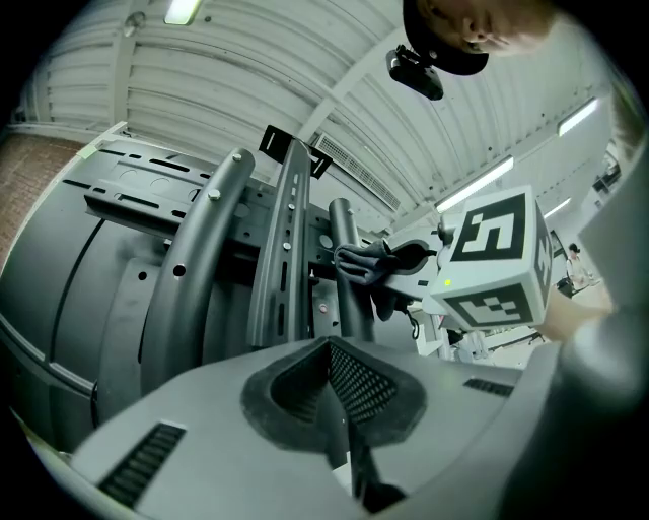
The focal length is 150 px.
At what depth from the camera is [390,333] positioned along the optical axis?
0.40 meters

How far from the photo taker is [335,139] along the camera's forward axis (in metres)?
1.28

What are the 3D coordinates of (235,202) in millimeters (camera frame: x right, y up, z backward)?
(-113, 74, -171)

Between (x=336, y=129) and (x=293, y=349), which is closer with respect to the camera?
(x=293, y=349)

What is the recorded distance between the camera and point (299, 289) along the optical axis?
8.12 inches

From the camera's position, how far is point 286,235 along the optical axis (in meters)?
0.24

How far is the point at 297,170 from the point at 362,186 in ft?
4.44

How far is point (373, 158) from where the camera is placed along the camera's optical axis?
1458mm

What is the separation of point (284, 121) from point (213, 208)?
159.5 cm

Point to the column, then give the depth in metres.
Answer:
[289,245], 0.229 metres

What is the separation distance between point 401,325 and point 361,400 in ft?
1.52

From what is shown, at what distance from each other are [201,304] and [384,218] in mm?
2038

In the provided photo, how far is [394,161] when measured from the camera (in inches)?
58.06

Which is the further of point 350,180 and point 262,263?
point 350,180

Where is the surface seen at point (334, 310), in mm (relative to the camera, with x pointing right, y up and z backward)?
(18, -98, -293)

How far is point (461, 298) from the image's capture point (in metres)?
0.08

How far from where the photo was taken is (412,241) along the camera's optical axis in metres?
0.18

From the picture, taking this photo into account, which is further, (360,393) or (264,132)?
(264,132)
